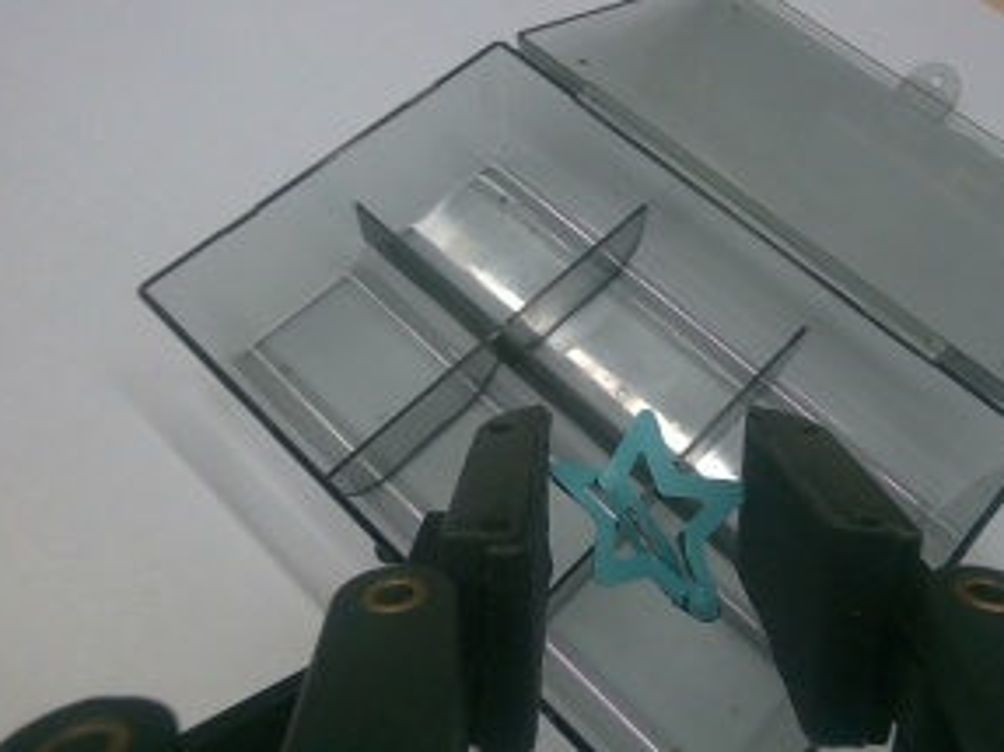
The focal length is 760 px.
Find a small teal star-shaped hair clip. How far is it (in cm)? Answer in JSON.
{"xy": [662, 557], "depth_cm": 8.8}
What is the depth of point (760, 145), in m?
0.265
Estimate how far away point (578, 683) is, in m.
0.191
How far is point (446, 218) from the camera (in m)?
0.245
